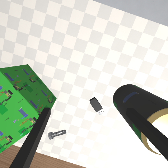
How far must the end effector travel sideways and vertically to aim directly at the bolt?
left by 61 millimeters and down by 113 millimeters
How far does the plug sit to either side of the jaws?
right by 33 millimeters
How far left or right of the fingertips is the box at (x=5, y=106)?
left by 118 millimeters
